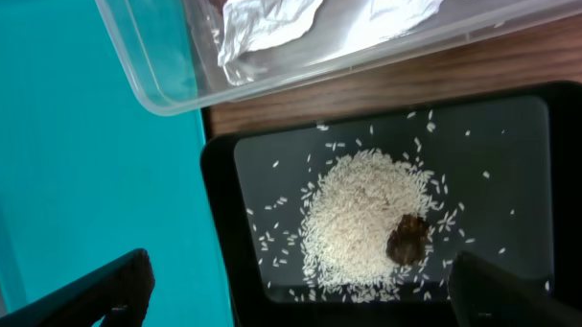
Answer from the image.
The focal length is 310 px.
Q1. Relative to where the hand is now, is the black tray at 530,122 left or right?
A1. The answer is right.

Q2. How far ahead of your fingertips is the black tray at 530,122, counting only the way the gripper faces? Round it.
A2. Approximately 14 centimeters.

